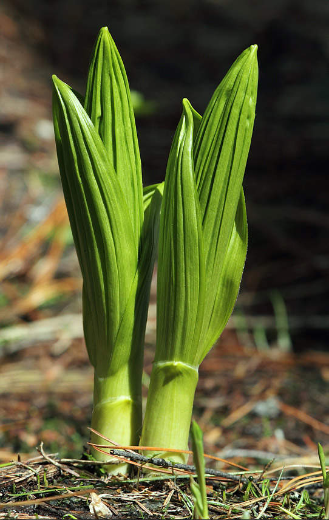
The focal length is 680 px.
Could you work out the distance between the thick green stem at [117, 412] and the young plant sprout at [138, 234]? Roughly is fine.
9 cm

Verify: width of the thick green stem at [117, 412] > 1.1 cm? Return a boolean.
True

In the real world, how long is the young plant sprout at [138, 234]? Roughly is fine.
22 cm

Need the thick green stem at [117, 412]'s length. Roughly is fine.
6 cm

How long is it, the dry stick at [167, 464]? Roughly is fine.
8 cm

